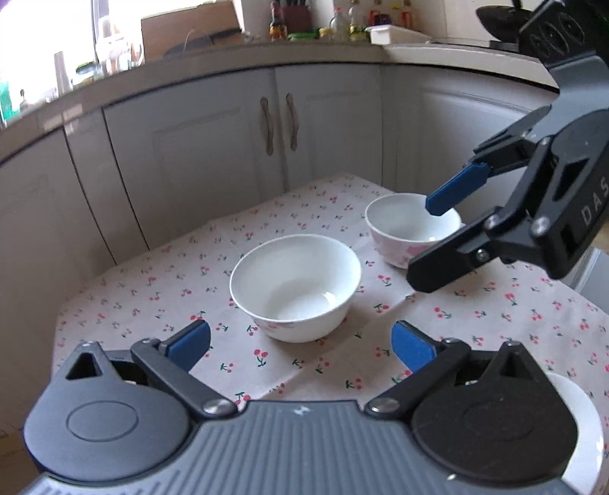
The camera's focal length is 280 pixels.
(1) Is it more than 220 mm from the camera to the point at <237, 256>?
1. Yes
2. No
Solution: 1
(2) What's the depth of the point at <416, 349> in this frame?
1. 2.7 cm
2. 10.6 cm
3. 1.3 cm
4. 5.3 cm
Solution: 2
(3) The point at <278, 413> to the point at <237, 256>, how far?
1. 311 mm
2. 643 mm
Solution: 1
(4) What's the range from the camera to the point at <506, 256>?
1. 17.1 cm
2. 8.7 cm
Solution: 2
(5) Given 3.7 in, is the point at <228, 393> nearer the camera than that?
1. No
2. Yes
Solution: 1
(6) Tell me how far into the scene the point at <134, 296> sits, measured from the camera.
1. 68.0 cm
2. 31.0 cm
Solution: 2
